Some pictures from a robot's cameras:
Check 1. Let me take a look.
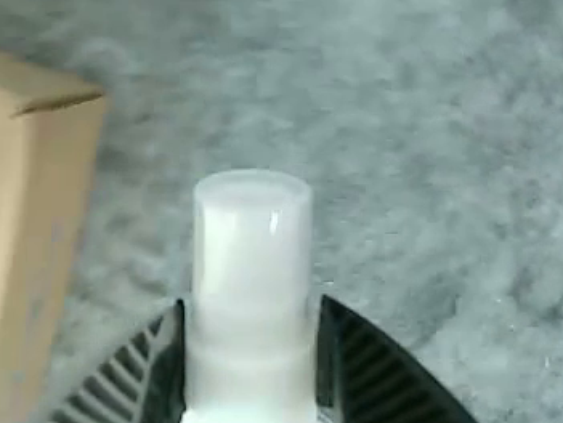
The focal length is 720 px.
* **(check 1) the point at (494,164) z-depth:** 8 in
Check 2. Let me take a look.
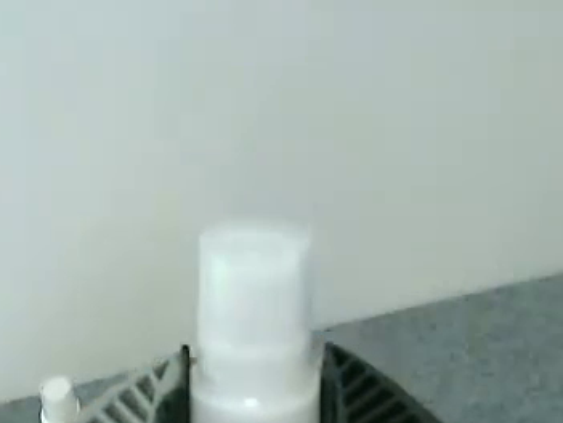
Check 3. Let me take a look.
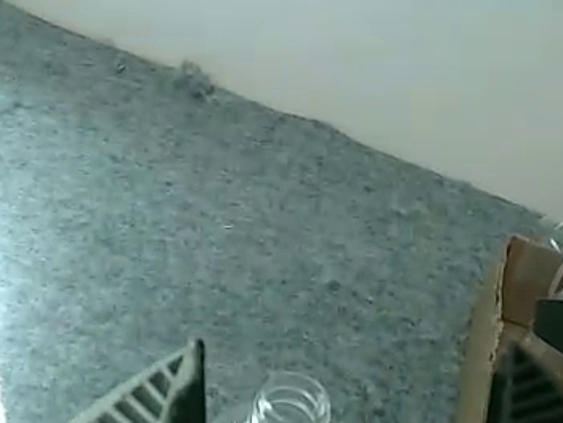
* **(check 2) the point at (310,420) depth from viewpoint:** 5 in
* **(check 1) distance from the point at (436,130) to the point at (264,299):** 4 in
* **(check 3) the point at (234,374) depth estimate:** 13 in
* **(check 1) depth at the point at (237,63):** 8 in
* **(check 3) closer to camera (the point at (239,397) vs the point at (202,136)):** the point at (239,397)
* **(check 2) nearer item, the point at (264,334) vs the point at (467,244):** the point at (264,334)
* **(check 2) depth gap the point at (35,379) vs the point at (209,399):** 19 in
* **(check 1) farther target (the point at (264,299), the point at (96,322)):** the point at (96,322)
